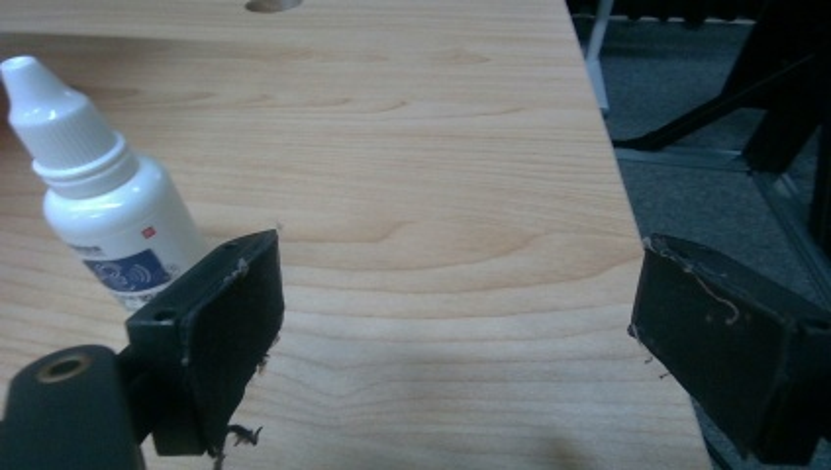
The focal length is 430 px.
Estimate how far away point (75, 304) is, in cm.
14.8
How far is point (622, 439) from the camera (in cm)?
11.4
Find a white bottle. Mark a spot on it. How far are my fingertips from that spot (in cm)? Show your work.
Where the fingertips would meet: pixel (448, 259), depth: about 11.2 cm
White bottle: pixel (116, 214), depth: about 11.2 cm
Ahead = object depth - fingertip depth = 11.2 - 11.2 = 0.0 cm
Right of the fingertips: about -8.8 cm
Down from the fingertips: about -1.2 cm
Distance = sqrt(ahead^2 + right^2 + down^2) = sqrt(0.0^2 + (-8.8)^2 + (-1.2)^2) = 8.9 cm
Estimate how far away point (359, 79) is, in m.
0.27
